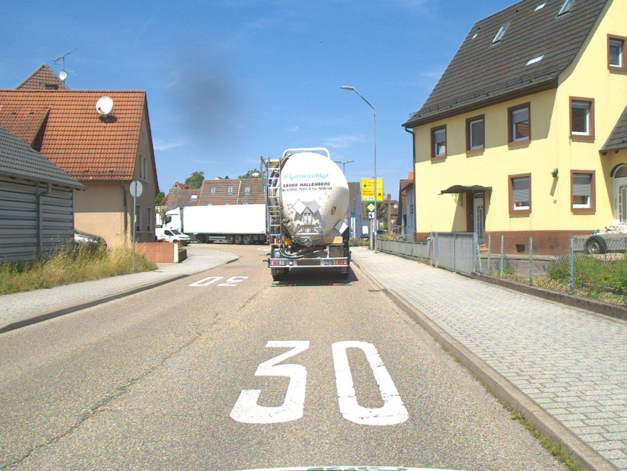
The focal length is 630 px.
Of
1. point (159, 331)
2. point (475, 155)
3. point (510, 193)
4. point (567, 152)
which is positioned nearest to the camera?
point (159, 331)

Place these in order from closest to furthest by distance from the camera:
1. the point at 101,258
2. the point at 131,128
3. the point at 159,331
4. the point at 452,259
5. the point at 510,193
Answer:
the point at 159,331, the point at 452,259, the point at 101,258, the point at 510,193, the point at 131,128

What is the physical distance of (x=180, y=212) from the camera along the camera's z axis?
2863 inches

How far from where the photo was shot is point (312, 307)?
1309cm

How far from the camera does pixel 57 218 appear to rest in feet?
68.9

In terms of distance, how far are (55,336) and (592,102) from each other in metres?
23.2

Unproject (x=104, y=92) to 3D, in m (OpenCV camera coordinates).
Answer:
(-11.72, -7.65, 35.67)

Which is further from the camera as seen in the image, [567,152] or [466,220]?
[466,220]

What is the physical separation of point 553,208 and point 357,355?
63.7 ft

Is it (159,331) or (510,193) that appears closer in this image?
(159,331)

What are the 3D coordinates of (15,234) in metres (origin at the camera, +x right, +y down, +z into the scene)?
(-8.52, -0.04, 18.26)

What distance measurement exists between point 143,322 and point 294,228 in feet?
25.0

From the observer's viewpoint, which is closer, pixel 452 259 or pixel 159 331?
pixel 159 331

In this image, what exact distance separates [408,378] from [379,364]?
2.25 feet

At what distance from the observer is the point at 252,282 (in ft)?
65.6

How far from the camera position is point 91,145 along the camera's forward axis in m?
33.2

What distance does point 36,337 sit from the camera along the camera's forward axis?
9355 mm

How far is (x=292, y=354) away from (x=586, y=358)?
3481 millimetres

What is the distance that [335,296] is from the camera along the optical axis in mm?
15382

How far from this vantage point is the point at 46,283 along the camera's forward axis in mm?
16825

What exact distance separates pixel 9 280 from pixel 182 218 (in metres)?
58.0

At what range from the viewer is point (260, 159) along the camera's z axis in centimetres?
1790

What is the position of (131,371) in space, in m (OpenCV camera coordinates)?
(-2.01, 1.44, 7.05)
